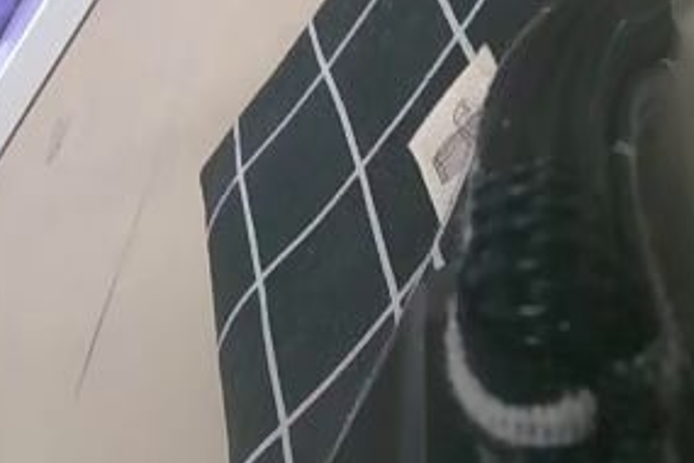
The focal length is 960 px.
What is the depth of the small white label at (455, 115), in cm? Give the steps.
True size ≈ 2.4 cm
Opposite edges: (426, 184), (485, 48)
Size in pixels = sqrt((485 - 426)^2 + (184 - 48)^2) = 148 px
Distance from the camera = focal length * true size / size in pixels = 960 * 2.4 / 148 = 15.6 cm
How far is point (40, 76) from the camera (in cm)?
55.2
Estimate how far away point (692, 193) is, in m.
0.128
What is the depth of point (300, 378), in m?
0.172
